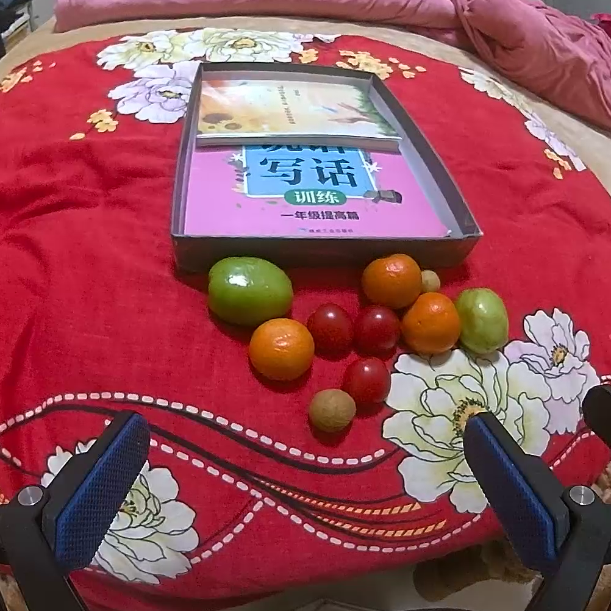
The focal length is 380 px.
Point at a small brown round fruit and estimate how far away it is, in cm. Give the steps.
Location: (333, 407)
Opposite edges: (308, 411), (355, 411)
Apparent span = 355 - 308 = 47 px
Actual span ≈ 2.7 cm
Distance from the camera = focal length × actual span / apparent span = 380 × 2.7 / 47 = 21.8 cm
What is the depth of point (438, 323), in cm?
23.3
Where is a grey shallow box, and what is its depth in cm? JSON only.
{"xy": [197, 253], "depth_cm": 23.0}
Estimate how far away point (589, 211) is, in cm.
36.4
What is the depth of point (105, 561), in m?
0.157
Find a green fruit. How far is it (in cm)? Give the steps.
Location: (251, 291)
Opposite edges: (208, 290), (292, 293)
Apparent span = √((292 - 208)² + (293 - 290)²) = 84 px
Actual span ≈ 5.1 cm
Distance from the camera = focal length × actual span / apparent span = 380 × 5.1 / 84 = 23.1 cm
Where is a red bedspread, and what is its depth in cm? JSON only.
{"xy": [31, 305], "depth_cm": 20.9}
